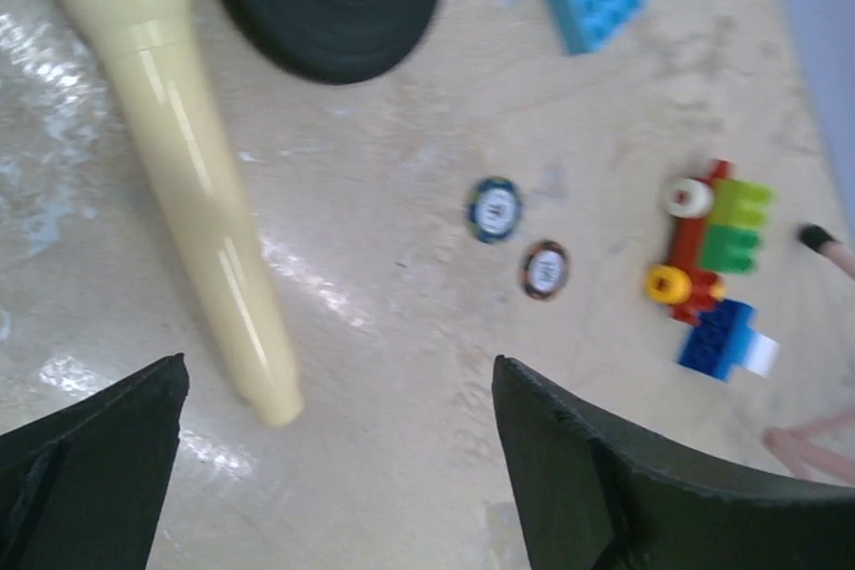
Suppose the camera faces due south. Is the toy bricks at (710, 265) on the west or east side of the round discs at (494, 208)?
Answer:
West
If someone pokes the right side of the round discs at (494, 208) from the camera's perspective, does it slide closer or farther with respect to the toy bricks at (710, 265)?
Answer:
Farther
